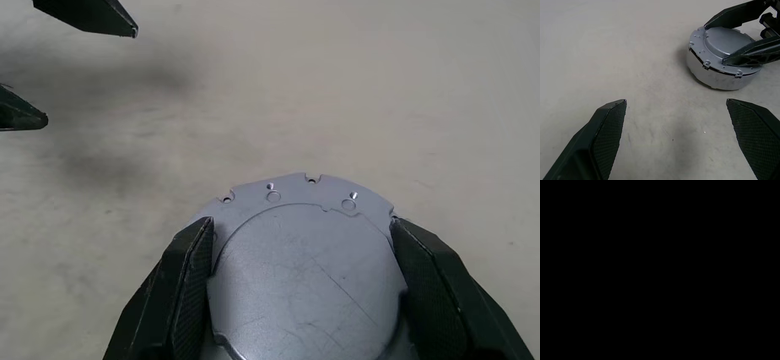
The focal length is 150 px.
1. Can you tell me which is farther away, the closed motor housing at (723, 60) or pixel (590, 150)?
The closed motor housing at (723, 60).
2. Is pixel (658, 82) set back farther from the camera than pixel (745, 73)?
Yes.
3. Estimate depth: pixel (680, 81). Answer in cm.
18.2cm.
